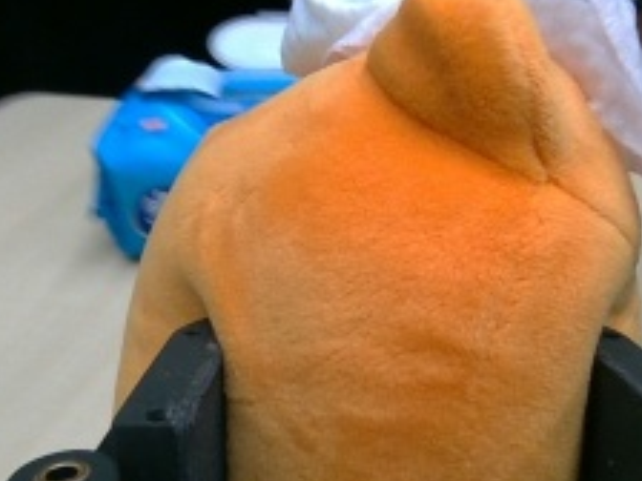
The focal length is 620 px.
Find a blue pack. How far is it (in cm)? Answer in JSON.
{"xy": [187, 95], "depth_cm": 33.9}
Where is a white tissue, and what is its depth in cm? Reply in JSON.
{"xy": [631, 81], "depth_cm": 8.8}
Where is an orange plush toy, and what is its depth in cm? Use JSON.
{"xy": [394, 239], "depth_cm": 8.1}
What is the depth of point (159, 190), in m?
0.329
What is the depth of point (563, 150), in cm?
8.2
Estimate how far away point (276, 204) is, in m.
0.087
